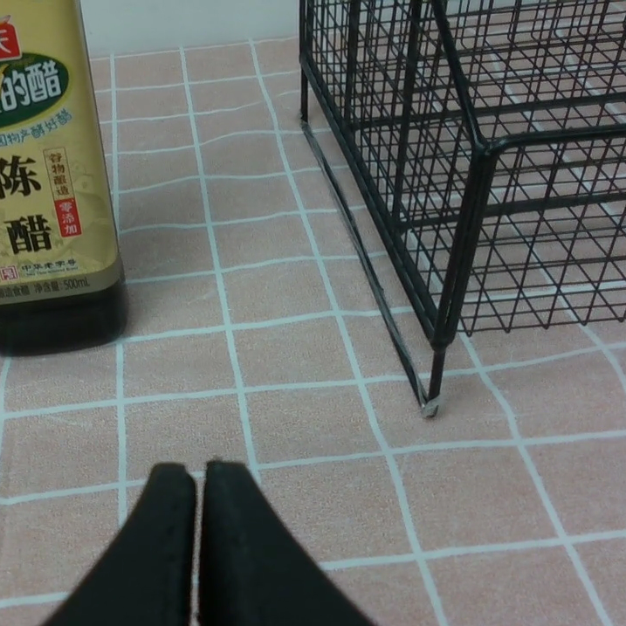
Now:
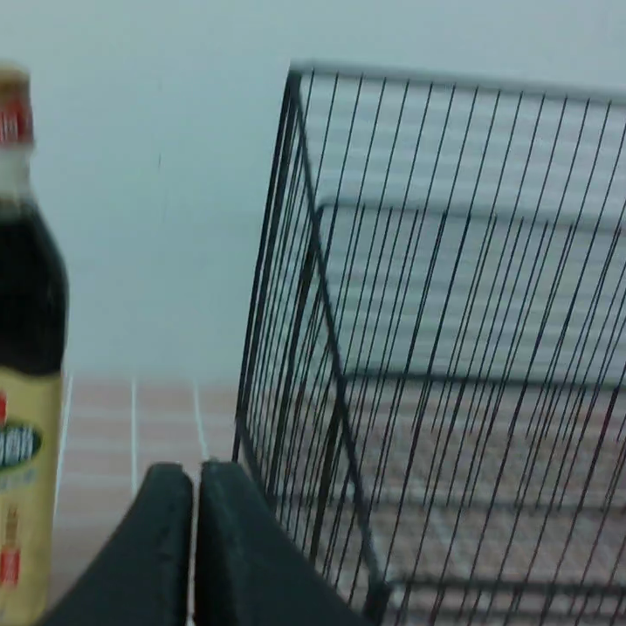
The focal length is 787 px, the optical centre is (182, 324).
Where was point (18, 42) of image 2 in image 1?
out of view
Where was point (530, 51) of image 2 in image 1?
out of view
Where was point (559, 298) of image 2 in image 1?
out of view
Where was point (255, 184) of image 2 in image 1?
out of view
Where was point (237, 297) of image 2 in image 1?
out of view
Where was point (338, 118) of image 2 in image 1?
out of view
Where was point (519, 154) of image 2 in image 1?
out of view
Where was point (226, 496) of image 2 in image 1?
on the gripper
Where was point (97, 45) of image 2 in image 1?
out of view
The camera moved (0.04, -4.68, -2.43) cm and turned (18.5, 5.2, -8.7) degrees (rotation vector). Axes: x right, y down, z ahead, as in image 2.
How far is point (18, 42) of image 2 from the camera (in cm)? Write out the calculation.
Same point in image 1: out of view, so can't triangulate
Depth by eye ≈ 47.1 cm
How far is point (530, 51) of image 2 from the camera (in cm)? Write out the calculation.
Same point in image 1: out of view, so can't triangulate
Depth by eye ≈ 49.1 cm
